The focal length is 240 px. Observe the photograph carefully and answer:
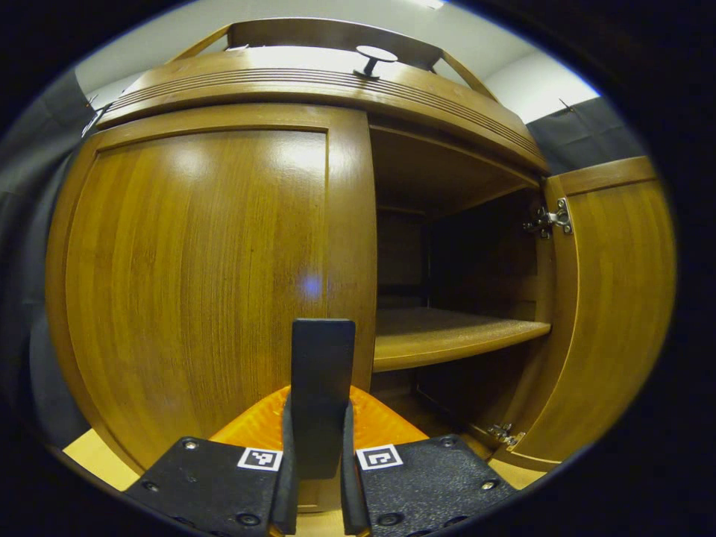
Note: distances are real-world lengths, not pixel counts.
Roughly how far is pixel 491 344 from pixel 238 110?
1.047 ft

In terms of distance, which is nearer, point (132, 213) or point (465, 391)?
point (132, 213)

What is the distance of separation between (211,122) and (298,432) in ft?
0.805

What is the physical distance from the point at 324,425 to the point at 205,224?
0.153m

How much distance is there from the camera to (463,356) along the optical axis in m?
0.185

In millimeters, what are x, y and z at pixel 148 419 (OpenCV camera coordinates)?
(-153, 135, 92)

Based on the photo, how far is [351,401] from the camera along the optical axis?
0.113 meters

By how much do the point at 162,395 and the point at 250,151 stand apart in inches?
8.08

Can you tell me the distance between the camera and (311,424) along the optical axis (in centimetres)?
10.6

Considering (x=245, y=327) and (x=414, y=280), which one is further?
(x=414, y=280)

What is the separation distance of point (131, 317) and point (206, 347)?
0.059 meters

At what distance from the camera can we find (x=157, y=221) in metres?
0.109

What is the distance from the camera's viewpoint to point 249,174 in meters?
0.130

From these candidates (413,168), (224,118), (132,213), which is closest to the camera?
(132,213)

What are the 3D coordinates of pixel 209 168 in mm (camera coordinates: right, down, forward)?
(-93, -76, 122)

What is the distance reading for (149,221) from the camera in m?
0.106

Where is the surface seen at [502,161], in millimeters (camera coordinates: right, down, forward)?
(177, -140, 218)

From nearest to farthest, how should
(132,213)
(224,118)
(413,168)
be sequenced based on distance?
(132,213)
(224,118)
(413,168)

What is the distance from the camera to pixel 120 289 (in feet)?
0.315

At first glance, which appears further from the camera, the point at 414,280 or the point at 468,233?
the point at 414,280

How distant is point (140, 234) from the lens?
0.104 meters

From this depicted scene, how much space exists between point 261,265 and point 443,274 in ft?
1.479

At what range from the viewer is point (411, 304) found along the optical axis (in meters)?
0.550
